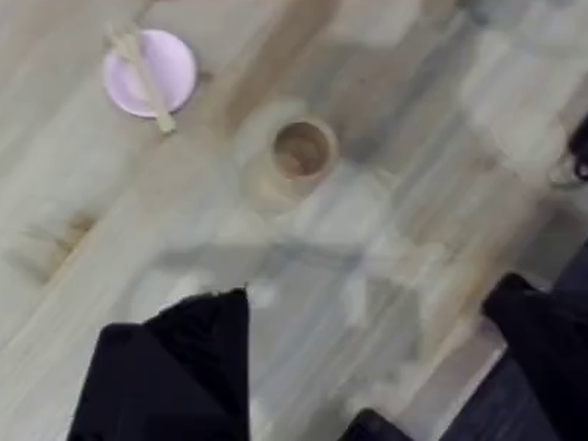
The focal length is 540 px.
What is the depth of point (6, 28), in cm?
48.4
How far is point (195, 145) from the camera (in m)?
0.482
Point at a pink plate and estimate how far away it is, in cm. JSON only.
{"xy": [167, 52], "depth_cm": 48.0}
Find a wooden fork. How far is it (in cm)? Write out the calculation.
Pixel: (124, 34)
Opposite edges: (119, 25), (176, 127)
Apparent size = √((176 - 119)² + (127 - 25)²) = 117 px
Real size ≈ 10.8 cm
Depth = focal length · real size / apparent size = 540 · 10.8 / 117 = 49.8 cm
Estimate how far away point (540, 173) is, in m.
0.491
